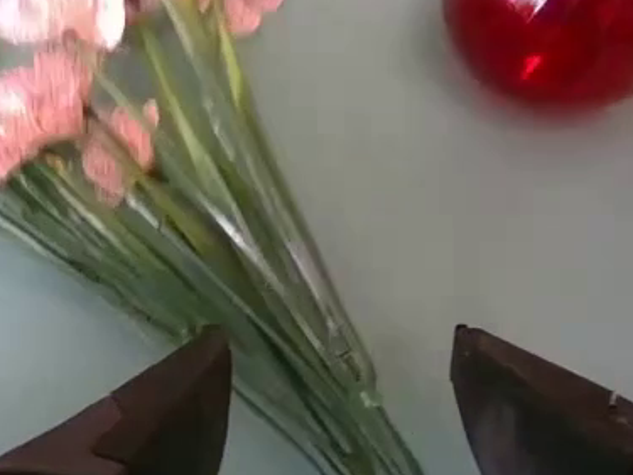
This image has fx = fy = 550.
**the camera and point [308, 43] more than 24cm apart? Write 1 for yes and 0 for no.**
0

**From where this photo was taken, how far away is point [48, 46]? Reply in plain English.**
It's about 14.4cm away.

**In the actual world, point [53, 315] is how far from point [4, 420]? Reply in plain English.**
Looks like 2.9cm.

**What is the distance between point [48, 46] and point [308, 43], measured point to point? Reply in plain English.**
Around 7.4cm, point to point.

